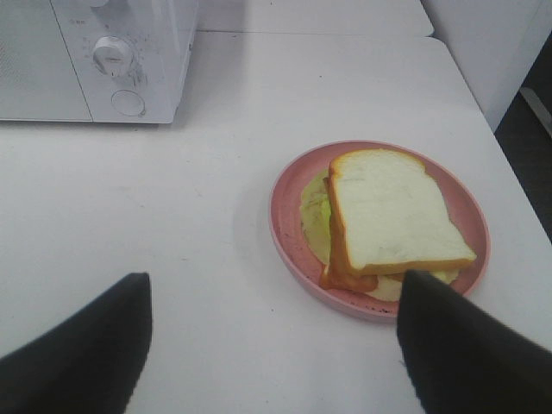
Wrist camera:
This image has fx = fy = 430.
### Is the distance from the camera to the point at column 194, row 202 greater than the distance to the point at column 417, row 222? Yes or no?
Yes.

### Is the distance from the camera to the point at column 211, row 203 greater than the distance to the point at column 183, row 86? Yes or no?
No.

### Is the distance from the camera to the point at column 391, row 380 greater than the distance to the point at column 82, row 106? Yes or no?
No.

### Can you tell how far the point at column 526, row 226 is from the camera? Answer in m. Round it.
0.45

### Any idea how far the point at column 82, row 106 is from the point at column 194, row 202? Answer in m. Round it.
0.17

### Now find how far the point at column 183, row 86 is from the point at column 211, row 203. Answer in m. Round it.
0.21

